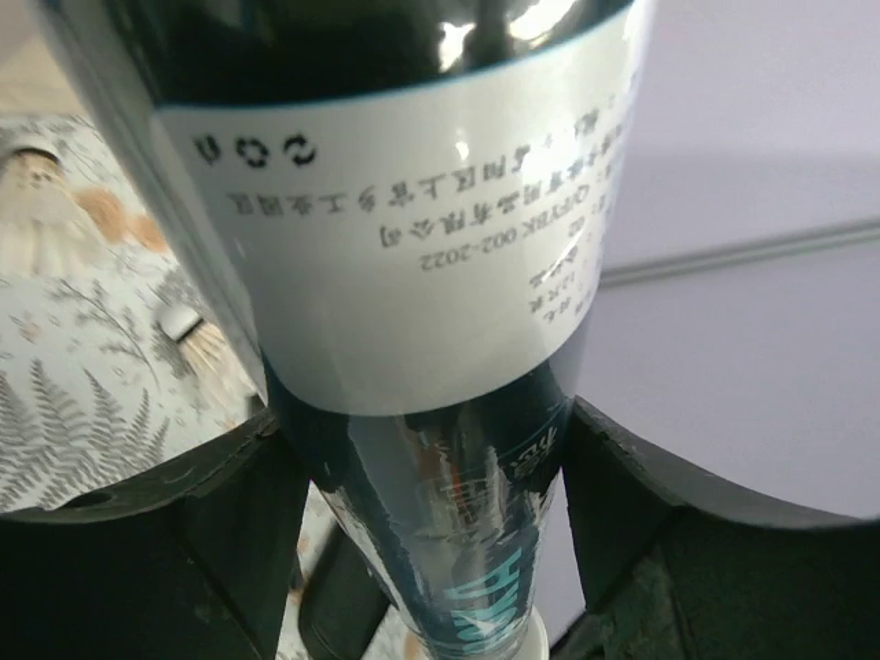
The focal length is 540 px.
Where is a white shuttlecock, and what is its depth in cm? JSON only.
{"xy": [215, 354], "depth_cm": 39.8}
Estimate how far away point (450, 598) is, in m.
0.149
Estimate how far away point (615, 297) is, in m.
1.031
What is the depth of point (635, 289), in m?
1.018
